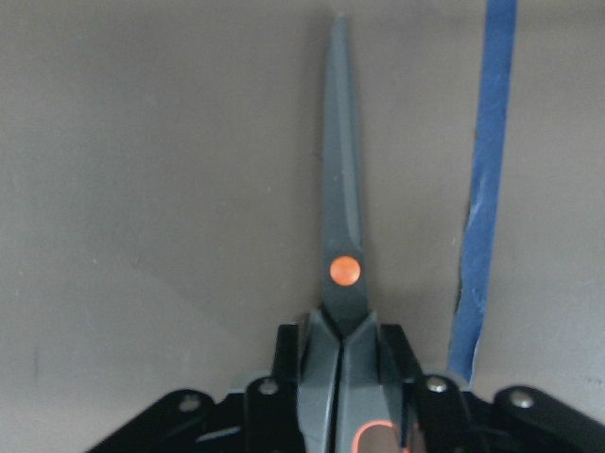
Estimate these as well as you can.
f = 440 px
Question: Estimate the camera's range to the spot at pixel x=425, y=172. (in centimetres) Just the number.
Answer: 15

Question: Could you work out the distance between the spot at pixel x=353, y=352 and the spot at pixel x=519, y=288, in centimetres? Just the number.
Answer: 6

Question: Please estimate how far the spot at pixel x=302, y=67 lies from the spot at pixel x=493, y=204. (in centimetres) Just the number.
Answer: 8

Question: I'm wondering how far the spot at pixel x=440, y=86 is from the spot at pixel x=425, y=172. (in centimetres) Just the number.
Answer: 3

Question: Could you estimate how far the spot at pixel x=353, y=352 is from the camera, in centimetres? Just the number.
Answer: 15

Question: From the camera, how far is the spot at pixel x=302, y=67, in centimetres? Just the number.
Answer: 14

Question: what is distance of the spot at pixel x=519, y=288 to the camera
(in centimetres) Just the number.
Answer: 15

